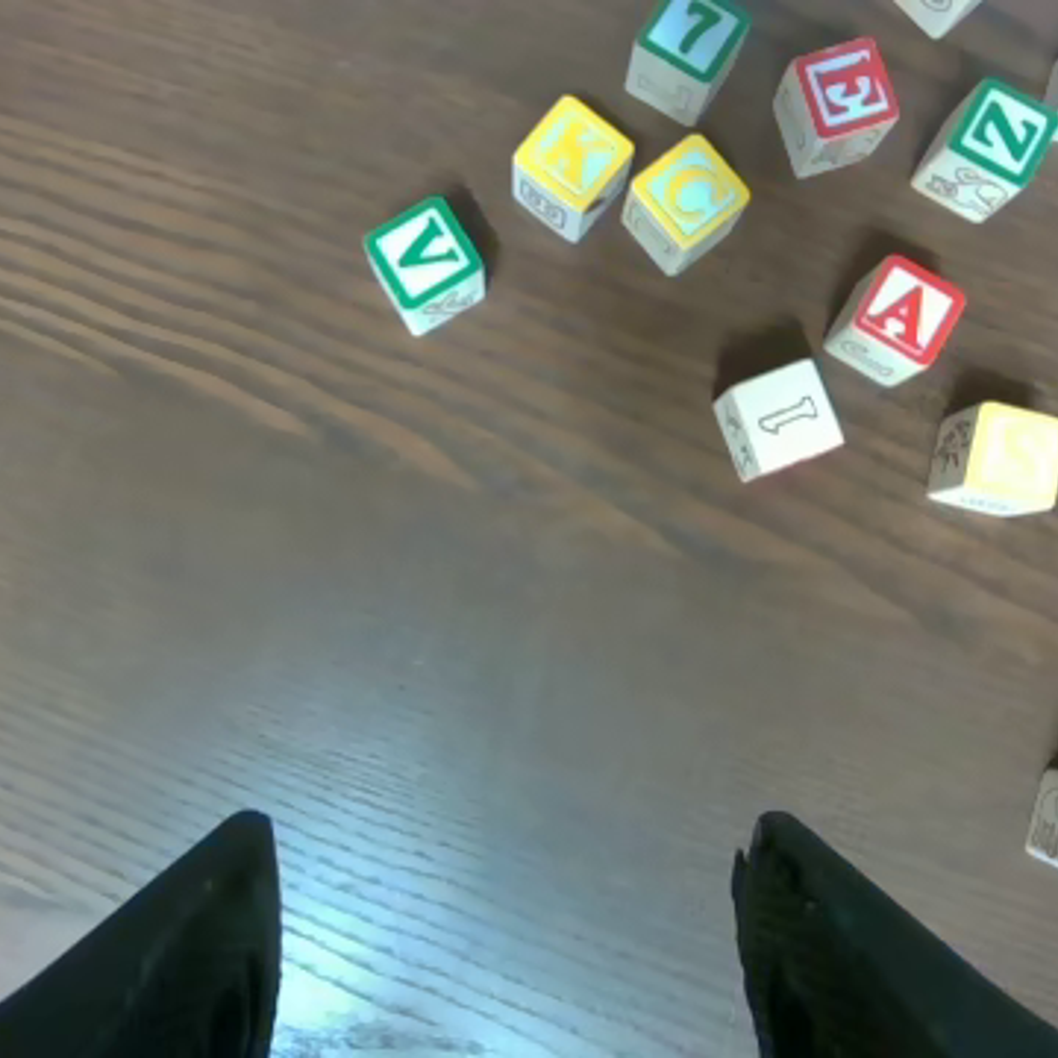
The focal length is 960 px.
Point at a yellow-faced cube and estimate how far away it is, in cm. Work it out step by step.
Pixel: (1000, 456)
Endpoints: (986, 514), (1010, 408)
Span in the image = √((1010 - 986)² + (514 - 408)²) = 109 px
Real span ≈ 3.5 cm
Depth = focal length × real span / span in the image = 960 × 3.5 / 109 = 30.8 cm
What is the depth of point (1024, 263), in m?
0.342
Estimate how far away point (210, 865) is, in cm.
8.0
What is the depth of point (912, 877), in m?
0.327
